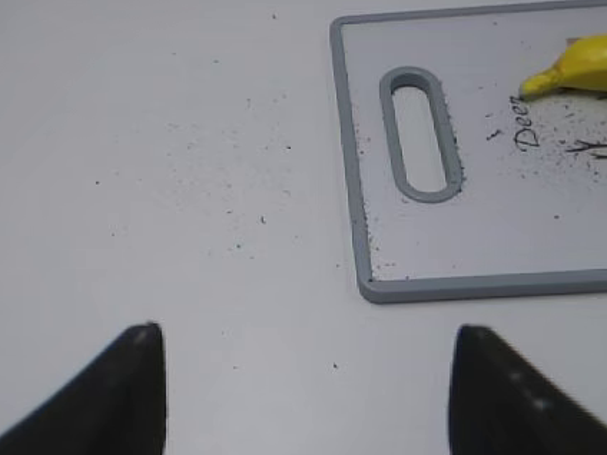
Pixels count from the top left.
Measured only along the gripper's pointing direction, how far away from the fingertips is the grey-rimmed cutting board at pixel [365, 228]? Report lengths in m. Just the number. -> 0.262
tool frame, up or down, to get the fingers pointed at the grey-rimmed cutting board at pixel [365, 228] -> down
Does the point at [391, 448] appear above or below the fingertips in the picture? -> below
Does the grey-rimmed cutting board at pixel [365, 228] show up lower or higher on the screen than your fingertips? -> higher
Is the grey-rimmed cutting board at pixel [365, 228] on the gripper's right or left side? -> right
